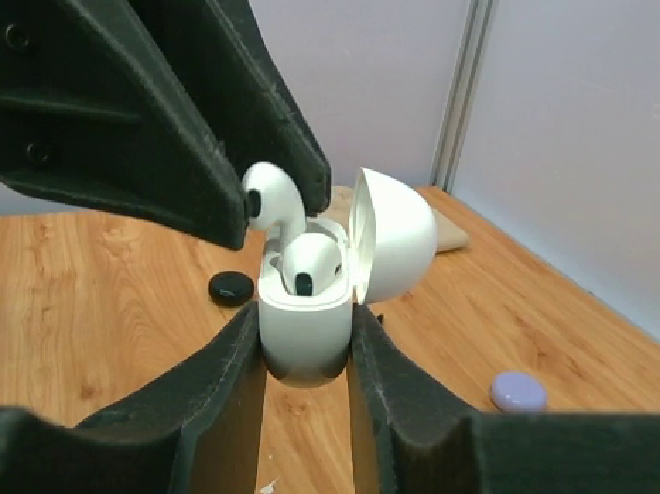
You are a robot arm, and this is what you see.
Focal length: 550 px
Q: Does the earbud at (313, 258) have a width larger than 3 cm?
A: No.
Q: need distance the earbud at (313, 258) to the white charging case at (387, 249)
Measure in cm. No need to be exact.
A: 2 cm.
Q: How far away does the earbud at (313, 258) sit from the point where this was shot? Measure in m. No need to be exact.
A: 0.12 m.
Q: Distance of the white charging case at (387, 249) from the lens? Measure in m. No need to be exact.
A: 0.11 m.
